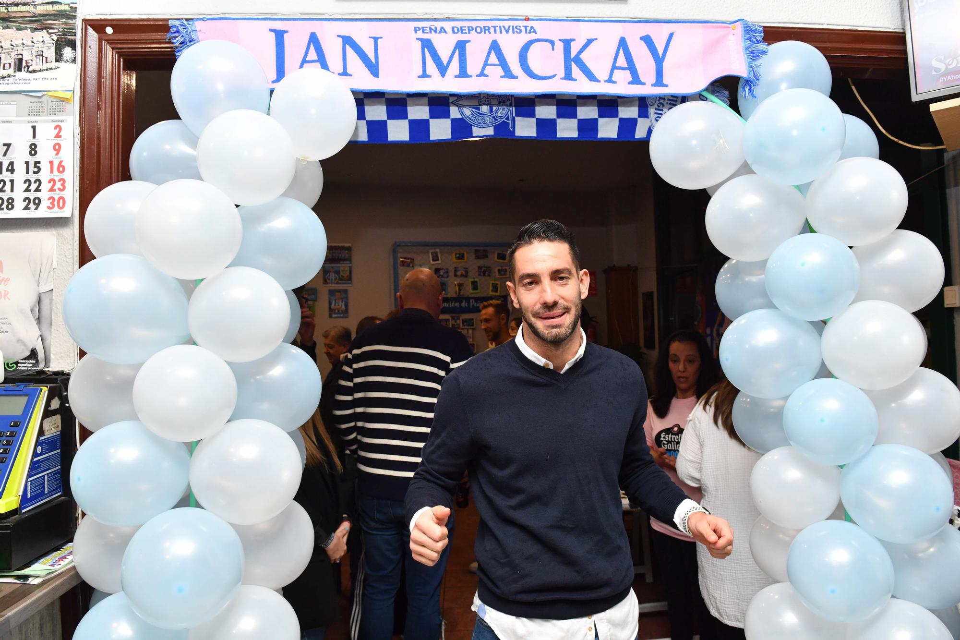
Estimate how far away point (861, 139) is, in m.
1.932
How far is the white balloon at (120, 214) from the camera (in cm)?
161.0
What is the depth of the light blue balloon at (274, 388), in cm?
163.2
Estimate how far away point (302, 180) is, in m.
1.847
